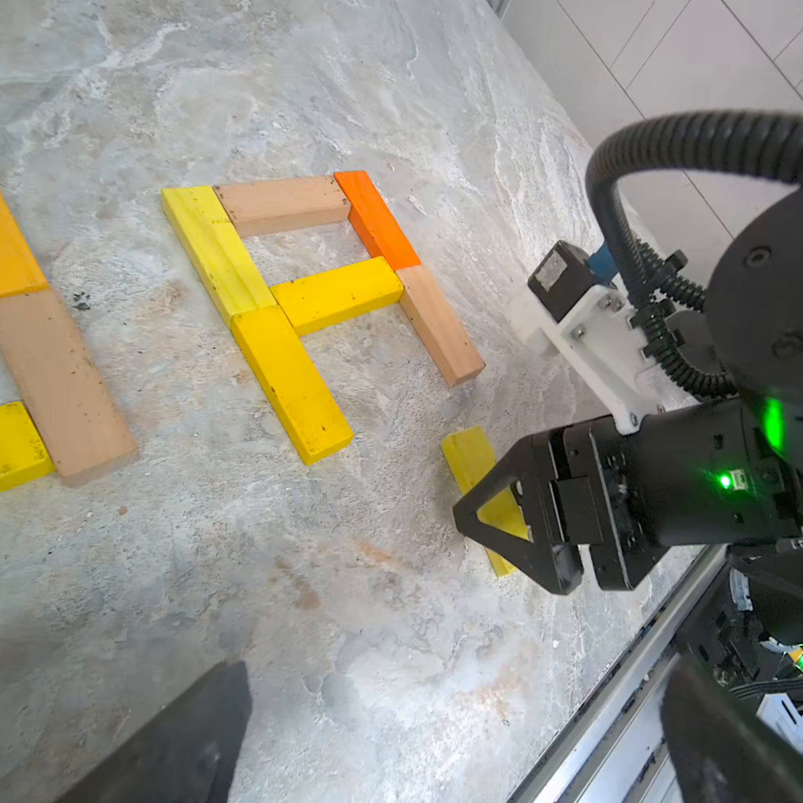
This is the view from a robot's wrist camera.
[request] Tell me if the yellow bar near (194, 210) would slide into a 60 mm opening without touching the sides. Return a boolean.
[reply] true
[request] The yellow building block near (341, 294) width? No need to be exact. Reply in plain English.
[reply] The estimated width of the yellow building block near (341, 294) is 33 mm.
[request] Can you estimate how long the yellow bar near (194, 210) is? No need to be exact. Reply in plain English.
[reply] The estimated length of the yellow bar near (194, 210) is 86 mm.
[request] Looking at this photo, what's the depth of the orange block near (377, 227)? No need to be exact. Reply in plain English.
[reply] The camera's distance to the orange block near (377, 227) comes out to 336 mm.
